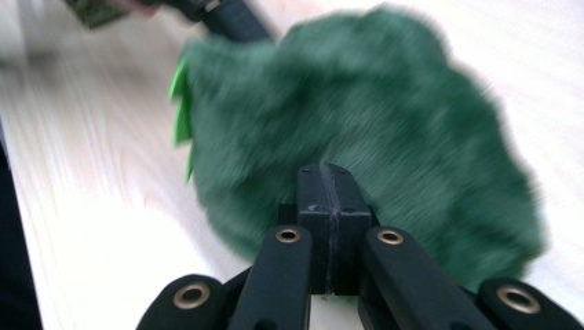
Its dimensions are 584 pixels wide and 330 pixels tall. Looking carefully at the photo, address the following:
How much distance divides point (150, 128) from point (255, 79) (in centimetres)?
13.1

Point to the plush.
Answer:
[372,103]

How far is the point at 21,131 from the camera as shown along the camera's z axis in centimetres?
21.9

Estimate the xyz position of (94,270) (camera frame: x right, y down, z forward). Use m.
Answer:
(-0.104, 0.056, 0.157)

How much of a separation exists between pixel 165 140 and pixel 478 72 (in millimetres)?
213

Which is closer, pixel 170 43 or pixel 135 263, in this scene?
pixel 135 263

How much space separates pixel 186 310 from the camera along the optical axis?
0.053 m

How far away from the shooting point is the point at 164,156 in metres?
0.191

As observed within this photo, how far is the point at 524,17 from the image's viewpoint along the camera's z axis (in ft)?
0.726

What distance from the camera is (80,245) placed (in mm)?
166

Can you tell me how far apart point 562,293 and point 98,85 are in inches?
12.33

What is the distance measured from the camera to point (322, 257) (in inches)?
2.98

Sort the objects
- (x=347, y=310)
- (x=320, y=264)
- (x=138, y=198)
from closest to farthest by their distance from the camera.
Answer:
(x=320, y=264), (x=347, y=310), (x=138, y=198)

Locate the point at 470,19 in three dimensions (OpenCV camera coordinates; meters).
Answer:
(0.136, -0.110, 0.226)

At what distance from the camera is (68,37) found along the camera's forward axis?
27.7cm

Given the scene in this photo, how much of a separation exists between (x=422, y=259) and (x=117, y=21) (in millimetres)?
332

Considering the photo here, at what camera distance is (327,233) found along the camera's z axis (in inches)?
2.95
